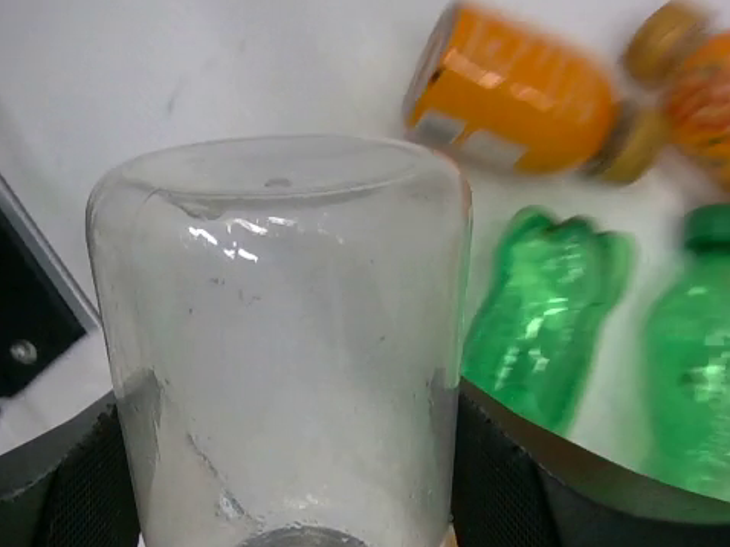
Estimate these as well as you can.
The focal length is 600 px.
Which piece, right or left, would the green bottle at (559, 271) land in if the picture were sliced top to bottom at a point between the cap at (718, 225) and the green bottle at (559, 271)? -> Left
If someone behind the camera can't find the green bottle at (559, 271), should I say check to the left or right of the orange bottle at (723, 100)? -> Left
Were the photo reflected across its vertical midline, where would the cap at (718, 225) end up, right or left? -> Left
With y measured downward from the top of the image, whose center has the lower y number, the green bottle at (559, 271) or the orange bottle at (723, 100)? -> The orange bottle
Sliding a ruler held flat across the picture from its top edge downward, which of the orange bottle at (723, 100) or the cap at (718, 225) does the ruler reach first? -> The orange bottle
